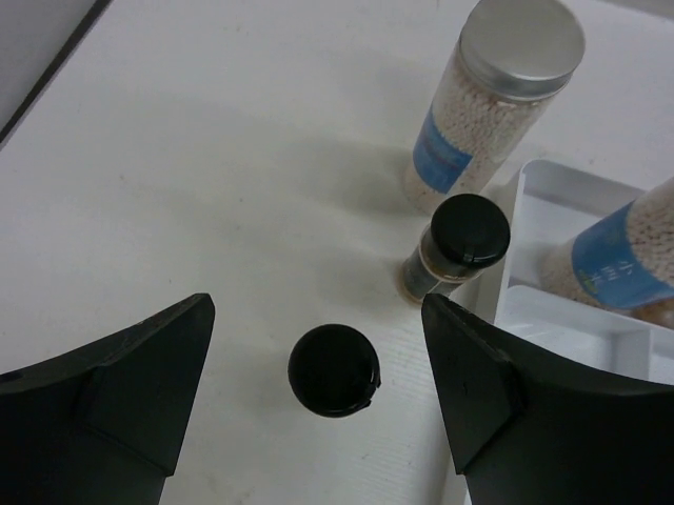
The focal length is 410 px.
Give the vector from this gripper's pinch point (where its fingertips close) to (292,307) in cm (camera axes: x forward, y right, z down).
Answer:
(14.6, -2.2, 1.9)

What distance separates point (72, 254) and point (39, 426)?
280 mm

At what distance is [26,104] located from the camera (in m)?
0.400

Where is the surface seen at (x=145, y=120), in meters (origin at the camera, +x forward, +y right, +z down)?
(0.342, -0.154, -0.116)

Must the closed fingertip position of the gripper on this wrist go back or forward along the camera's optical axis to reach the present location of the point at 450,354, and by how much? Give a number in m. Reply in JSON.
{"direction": "back", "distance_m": 0.033}

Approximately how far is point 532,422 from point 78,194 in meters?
0.348

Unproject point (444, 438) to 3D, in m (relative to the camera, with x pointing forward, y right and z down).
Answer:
(0.271, 0.077, 0.119)

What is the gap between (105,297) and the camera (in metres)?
0.292

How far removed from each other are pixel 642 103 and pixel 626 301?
23.4 cm

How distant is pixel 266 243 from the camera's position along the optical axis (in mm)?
310

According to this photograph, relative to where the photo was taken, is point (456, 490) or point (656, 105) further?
point (656, 105)

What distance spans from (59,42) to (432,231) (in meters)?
0.449

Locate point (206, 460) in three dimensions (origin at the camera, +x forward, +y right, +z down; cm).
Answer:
(26.0, -7.8, 12.9)

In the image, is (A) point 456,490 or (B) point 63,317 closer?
(A) point 456,490

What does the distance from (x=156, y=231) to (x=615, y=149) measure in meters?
0.390

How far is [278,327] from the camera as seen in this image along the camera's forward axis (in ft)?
0.952

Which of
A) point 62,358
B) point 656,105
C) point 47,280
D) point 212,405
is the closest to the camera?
point 62,358

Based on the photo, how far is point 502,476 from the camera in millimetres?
81

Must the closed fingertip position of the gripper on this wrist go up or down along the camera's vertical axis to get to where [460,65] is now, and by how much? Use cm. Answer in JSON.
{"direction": "up", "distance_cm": 11.3}

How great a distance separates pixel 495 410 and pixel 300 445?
0.209 metres

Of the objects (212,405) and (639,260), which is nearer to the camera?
(639,260)

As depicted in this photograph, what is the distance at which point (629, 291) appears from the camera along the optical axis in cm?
23.7

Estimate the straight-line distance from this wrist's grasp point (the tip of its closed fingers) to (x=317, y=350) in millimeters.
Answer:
43

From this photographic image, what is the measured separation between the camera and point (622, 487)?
53mm

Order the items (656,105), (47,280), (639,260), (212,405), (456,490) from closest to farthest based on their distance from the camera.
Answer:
(639,260) < (456,490) < (212,405) < (47,280) < (656,105)

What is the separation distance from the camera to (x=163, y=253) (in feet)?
0.999

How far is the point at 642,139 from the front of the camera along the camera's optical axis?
35.8 cm
